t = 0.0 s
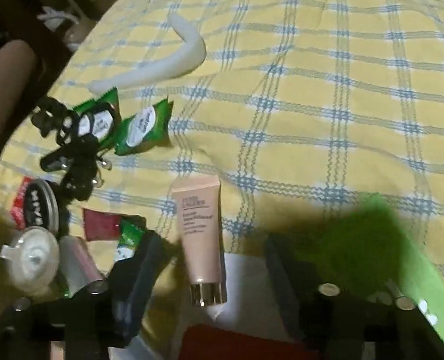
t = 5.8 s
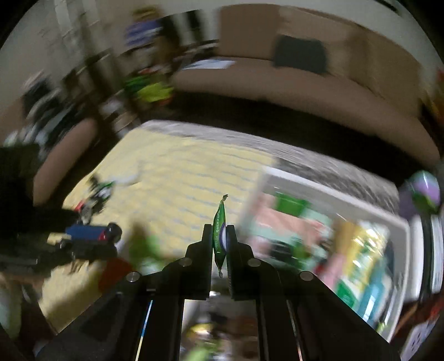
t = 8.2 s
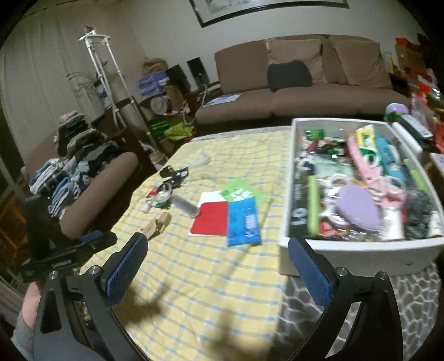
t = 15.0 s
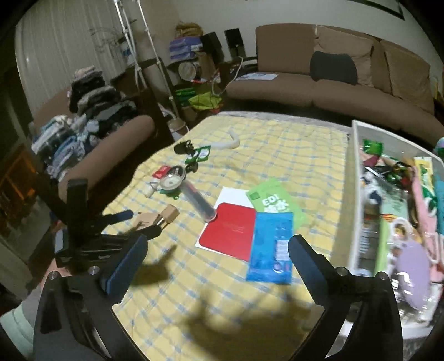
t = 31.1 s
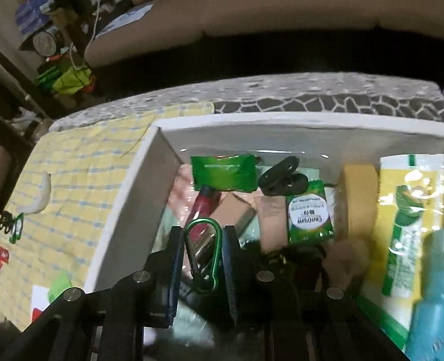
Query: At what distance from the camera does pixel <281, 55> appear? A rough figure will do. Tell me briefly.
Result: Approximately 71 cm.
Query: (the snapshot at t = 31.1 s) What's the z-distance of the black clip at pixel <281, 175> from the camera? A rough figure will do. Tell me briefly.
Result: Roughly 18 cm.
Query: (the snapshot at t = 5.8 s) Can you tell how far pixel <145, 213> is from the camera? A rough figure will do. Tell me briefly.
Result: Around 33 cm.
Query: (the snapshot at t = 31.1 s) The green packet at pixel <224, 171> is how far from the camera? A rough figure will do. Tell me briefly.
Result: 19 cm from the camera.
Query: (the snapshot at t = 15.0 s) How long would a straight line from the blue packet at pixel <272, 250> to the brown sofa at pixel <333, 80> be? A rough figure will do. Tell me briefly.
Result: It's about 129 cm.
